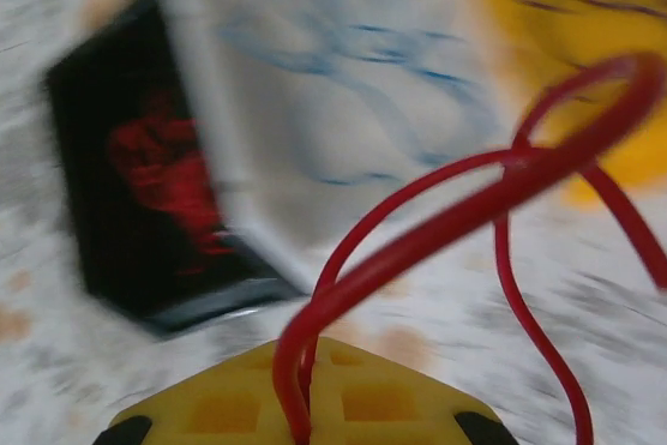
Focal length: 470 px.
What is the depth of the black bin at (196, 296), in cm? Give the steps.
Actual size: about 17.6 cm
Opposite edges: (77, 47), (208, 320)
Size in the image = sqrt((208 - 77)^2 + (320 - 47)^2) = 303 px
Distance from the camera = focal length * actual size / size in the image = 470 * 17.6 / 303 = 27.3 cm
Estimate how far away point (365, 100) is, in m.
0.260
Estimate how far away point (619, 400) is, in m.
0.198
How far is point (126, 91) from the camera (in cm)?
32.2
